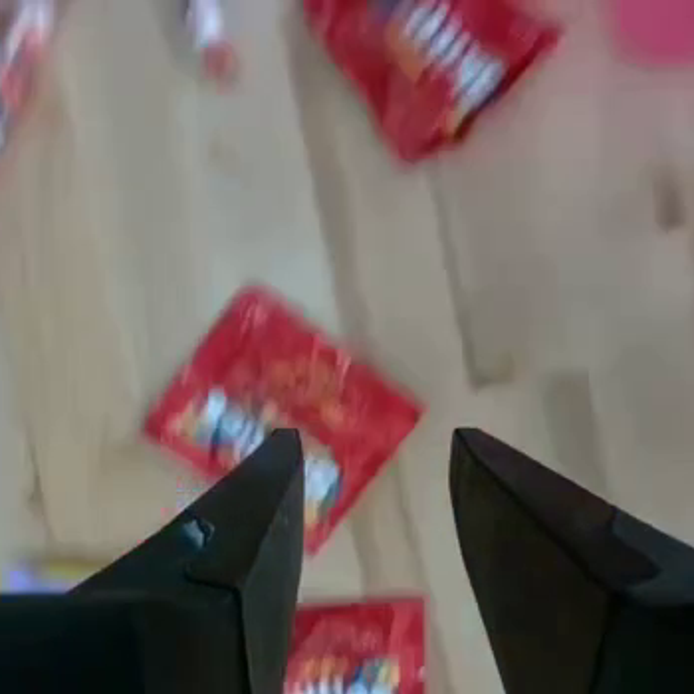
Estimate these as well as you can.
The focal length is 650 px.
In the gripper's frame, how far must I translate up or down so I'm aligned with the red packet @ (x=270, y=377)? Move 1.5 in down.
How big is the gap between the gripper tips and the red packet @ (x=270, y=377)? About 5.5 in straight-line.
